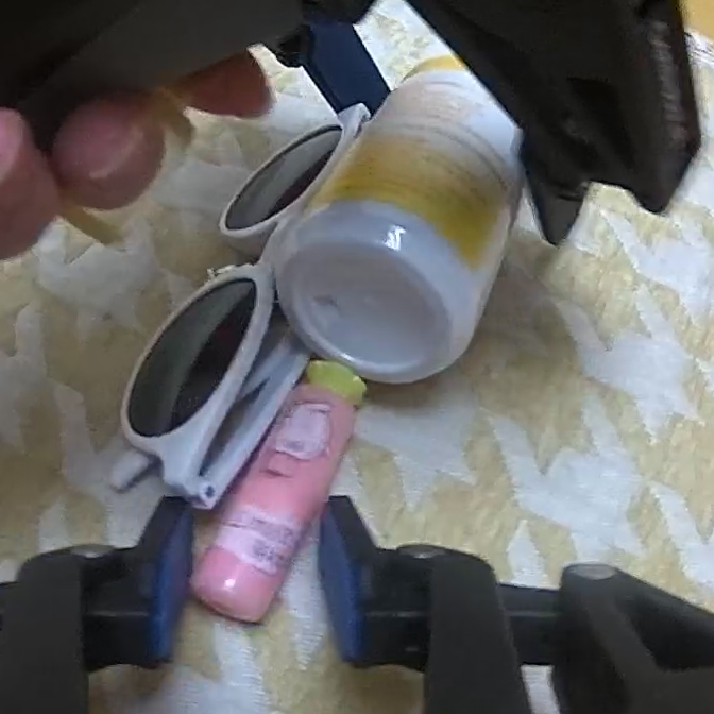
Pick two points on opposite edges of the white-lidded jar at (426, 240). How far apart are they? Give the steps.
True size: about 4.3 cm
Opposite edges: (336, 167), (489, 292)
Size in the image = sqrt((489 - 336)^2 + (292 - 167)^2) = 198 px
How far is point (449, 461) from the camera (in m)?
0.179
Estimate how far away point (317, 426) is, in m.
0.171
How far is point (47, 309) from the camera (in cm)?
20.7
